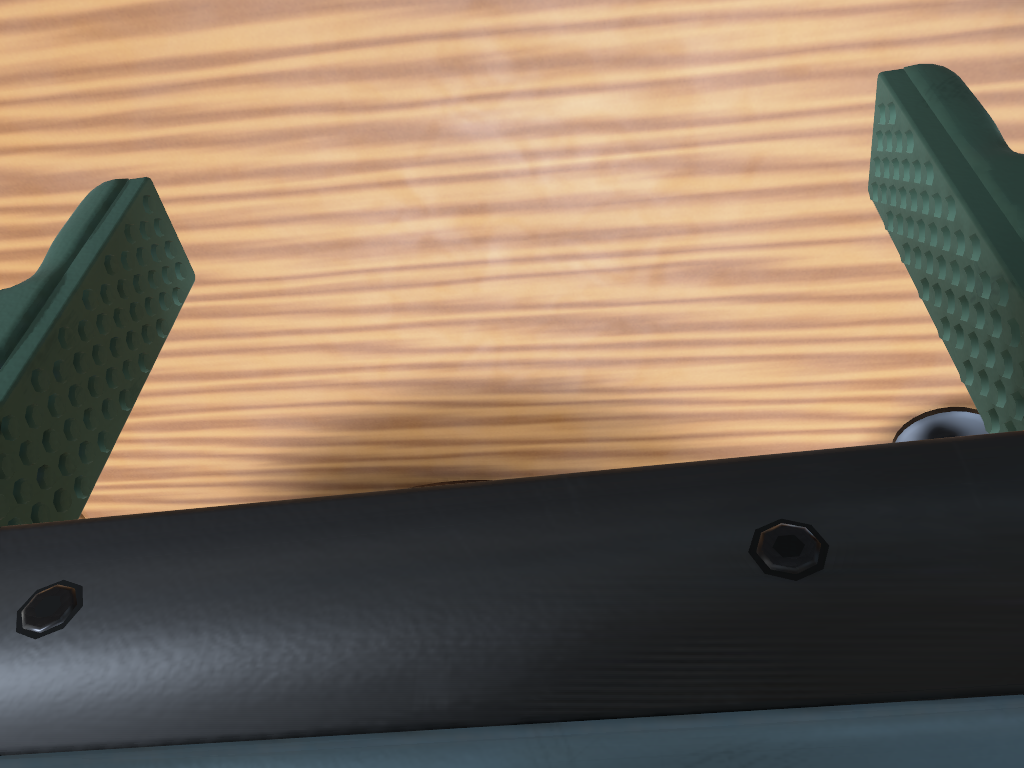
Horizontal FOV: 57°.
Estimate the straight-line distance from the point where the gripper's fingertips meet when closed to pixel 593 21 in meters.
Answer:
0.320

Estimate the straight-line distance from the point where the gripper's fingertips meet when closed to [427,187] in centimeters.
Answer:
36.9

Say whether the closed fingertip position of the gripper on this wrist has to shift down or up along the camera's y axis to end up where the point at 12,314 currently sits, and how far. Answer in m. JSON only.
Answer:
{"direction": "down", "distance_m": 0.023}

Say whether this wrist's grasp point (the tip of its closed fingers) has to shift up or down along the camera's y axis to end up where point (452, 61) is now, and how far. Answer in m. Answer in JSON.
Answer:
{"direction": "up", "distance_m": 0.123}

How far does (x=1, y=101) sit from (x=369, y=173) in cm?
19.3

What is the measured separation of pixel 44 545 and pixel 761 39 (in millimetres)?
429

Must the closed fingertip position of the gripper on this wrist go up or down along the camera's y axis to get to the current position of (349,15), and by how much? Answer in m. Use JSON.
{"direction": "up", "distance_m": 0.141}

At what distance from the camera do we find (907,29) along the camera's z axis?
427mm

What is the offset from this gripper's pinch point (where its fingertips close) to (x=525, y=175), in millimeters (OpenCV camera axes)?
(8, -78, 349)

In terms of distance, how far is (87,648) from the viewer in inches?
2.49

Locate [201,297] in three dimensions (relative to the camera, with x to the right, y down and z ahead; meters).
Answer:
(-0.189, -0.053, 0.579)

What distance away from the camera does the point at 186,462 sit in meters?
0.694

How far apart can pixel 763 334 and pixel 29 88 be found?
1.379 ft

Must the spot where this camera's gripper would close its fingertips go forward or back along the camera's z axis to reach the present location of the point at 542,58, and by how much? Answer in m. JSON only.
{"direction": "forward", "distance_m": 0.303}

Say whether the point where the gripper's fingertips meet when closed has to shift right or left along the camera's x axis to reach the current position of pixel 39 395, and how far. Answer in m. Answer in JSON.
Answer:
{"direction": "left", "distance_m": 0.057}

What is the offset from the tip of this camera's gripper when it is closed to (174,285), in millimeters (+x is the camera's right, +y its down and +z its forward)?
(-54, 16, 5)

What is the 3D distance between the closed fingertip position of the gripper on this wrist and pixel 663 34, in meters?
0.325

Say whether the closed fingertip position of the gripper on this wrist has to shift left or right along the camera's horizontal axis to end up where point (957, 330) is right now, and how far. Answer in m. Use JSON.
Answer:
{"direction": "right", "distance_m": 0.053}

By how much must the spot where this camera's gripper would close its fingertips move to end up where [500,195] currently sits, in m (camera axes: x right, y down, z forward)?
(-0.005, -0.069, 0.359)

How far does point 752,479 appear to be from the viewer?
65 millimetres
